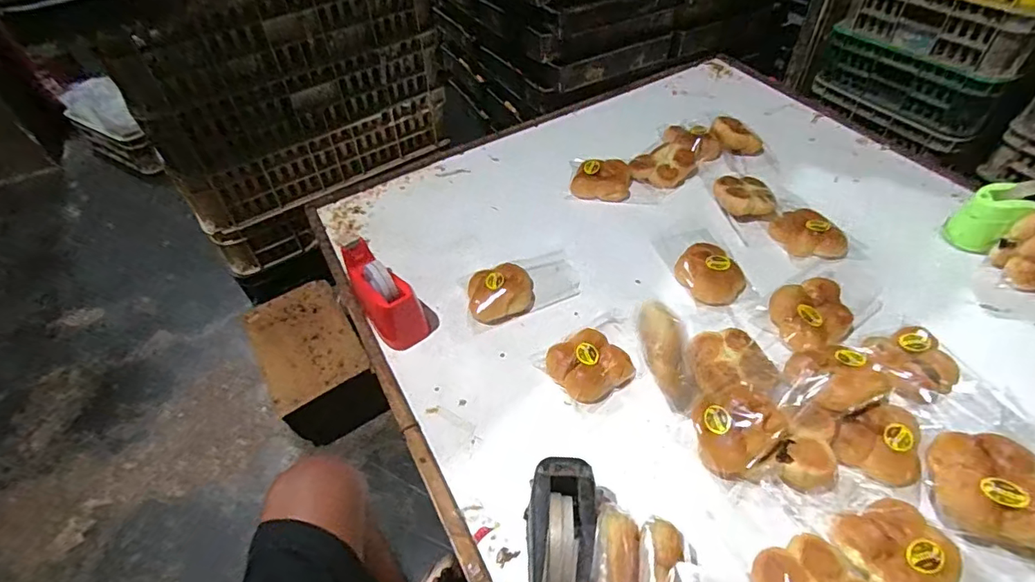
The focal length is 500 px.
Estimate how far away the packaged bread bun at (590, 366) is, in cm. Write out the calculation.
Opposite edges: (555, 344), (608, 396)
Real size ~ 11.4 cm
Apparent size = sqrt((608 - 555)**2 + (396 - 344)**2) = 74 px
Distance from the camera = focal length * real size / apparent size = 500 * 11.4 / 74 = 77.0 cm
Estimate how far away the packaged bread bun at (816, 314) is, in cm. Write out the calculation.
Opposite edges: (773, 324), (846, 305)
Real size ~ 11.8 cm
Apparent size = sqrt((846 - 773)**2 + (324 - 305)**2) = 75 px
Distance from the camera = focal length * real size / apparent size = 500 * 11.8 / 75 = 78.7 cm
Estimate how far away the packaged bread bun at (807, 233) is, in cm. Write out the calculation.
Opposite edges: (767, 231), (846, 236)
Real size ~ 14.5 cm
Apparent size = sqrt((846 - 767)**2 + (236 - 231)**2) = 79 px
Distance from the camera = focal length * real size / apparent size = 500 * 14.5 / 79 = 91.8 cm
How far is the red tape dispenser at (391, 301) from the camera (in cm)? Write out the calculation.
Opposite edges: (352, 240), (415, 345)
Real size ~ 21.1 cm
Apparent size = sqrt((415 - 352)**2 + (345 - 240)**2) = 122 px
Distance from the camera = focal length * real size / apparent size = 500 * 21.1 / 122 = 86.5 cm
